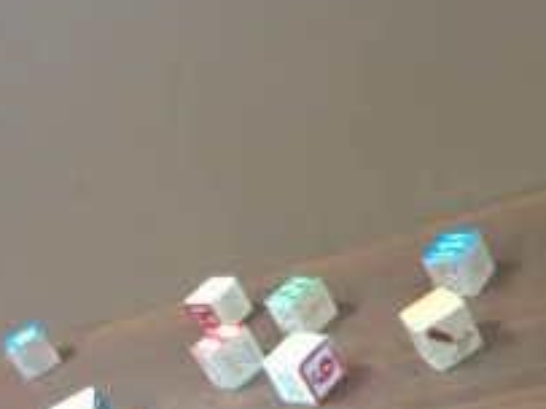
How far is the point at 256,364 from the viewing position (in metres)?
0.584

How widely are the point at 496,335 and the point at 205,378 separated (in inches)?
8.51

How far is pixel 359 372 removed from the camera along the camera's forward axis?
0.520 meters

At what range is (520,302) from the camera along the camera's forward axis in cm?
49.7

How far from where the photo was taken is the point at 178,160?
70.8 centimetres

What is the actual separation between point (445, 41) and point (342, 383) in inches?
9.65

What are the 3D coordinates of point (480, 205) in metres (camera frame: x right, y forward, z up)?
(0.156, 0.645, -0.001)

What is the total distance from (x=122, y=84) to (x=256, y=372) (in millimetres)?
246

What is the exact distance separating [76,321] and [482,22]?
1.458 ft

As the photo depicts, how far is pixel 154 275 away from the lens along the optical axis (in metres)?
0.768

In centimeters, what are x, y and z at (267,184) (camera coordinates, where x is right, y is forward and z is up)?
(-0.1, 69.5, 1.6)

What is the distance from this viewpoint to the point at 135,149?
0.716 meters

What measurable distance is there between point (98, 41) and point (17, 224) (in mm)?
187

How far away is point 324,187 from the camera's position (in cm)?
68.1

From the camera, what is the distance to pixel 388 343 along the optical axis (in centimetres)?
53.3

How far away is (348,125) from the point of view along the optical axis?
25.62 inches

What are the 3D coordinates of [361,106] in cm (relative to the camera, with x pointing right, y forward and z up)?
(6.6, 64.0, 7.1)
